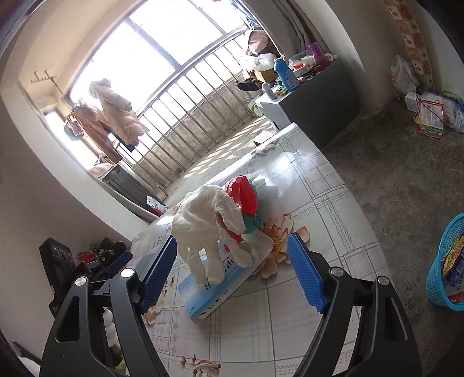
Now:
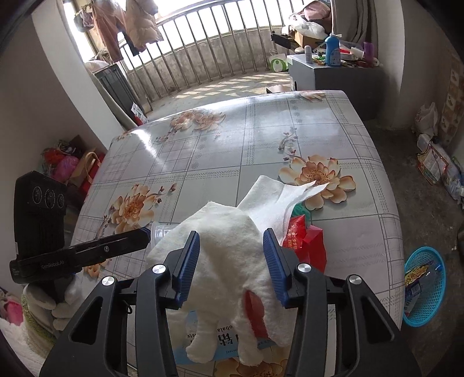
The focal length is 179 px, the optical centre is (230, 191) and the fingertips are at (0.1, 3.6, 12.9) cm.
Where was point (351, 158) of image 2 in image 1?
[305, 203]
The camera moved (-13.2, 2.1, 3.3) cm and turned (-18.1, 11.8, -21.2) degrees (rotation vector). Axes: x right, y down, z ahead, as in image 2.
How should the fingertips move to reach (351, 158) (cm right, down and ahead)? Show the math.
In image 1: (305, 203)
Lens distortion: too large to triangulate
Depth ≈ 23.2 cm
Right of the camera ≈ 19.3 cm
Down from the camera ≈ -5.3 cm
Offset = (right, down, depth) − fingertips = (19.3, -5.3, 23.2) − (0.1, 3.6, 12.9) = (19.2, -8.9, 10.3) cm
Between the fingers? no
